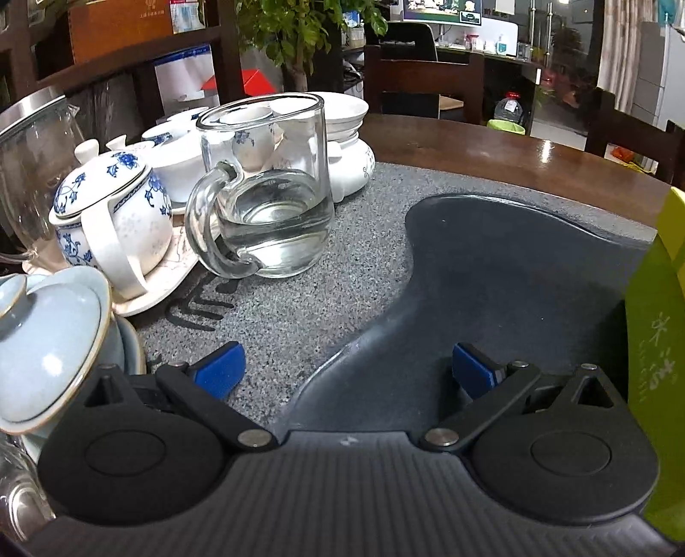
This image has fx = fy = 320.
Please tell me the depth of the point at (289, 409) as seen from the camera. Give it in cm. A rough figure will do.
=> around 13 cm
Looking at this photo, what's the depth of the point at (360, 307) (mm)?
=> around 177 mm
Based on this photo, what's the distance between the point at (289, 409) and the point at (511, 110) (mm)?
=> around 2481 mm
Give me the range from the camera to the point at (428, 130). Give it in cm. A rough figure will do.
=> around 40 cm
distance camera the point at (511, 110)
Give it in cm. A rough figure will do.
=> around 191 cm
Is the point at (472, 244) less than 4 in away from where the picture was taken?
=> no
